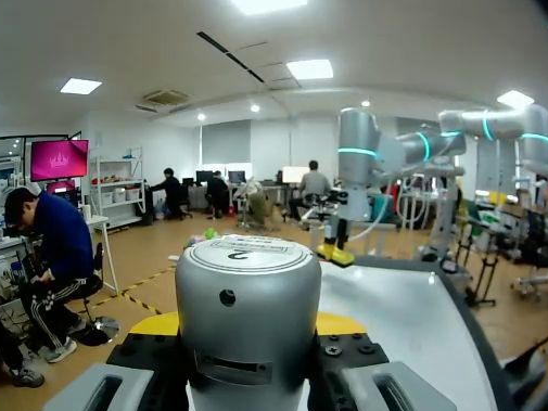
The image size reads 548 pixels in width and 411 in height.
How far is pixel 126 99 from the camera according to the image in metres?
3.367

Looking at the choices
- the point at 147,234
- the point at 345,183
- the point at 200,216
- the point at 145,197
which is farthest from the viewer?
the point at 200,216

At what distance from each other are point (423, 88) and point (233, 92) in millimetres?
3482

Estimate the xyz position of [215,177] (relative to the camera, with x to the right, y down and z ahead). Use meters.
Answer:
(-1.351, -0.663, 5.195)

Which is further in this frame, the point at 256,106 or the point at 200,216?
the point at 200,216

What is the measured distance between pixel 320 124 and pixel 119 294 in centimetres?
482.8

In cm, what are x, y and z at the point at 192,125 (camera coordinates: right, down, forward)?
(-209.8, -214.4, 552.7)

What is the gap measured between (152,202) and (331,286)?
5.043 meters

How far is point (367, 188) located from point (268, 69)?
125.33 inches

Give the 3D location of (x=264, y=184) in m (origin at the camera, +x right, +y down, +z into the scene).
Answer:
(-0.210, -0.451, 5.023)

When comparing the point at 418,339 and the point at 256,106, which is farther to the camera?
the point at 256,106

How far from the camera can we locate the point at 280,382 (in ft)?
0.208

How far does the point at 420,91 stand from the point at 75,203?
4986 mm

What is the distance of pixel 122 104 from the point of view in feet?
11.742

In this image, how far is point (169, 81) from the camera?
3.043 metres

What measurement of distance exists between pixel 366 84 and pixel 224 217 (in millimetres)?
4141

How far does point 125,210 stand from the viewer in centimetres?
411.4

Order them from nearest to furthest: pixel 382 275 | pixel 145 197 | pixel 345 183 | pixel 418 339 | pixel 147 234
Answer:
pixel 418 339 → pixel 345 183 → pixel 382 275 → pixel 147 234 → pixel 145 197

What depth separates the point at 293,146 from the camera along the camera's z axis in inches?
200.30

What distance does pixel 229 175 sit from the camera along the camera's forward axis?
549.2 cm

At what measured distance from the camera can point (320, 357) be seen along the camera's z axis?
64 mm

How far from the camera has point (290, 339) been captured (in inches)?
2.56

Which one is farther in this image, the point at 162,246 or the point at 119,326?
the point at 162,246
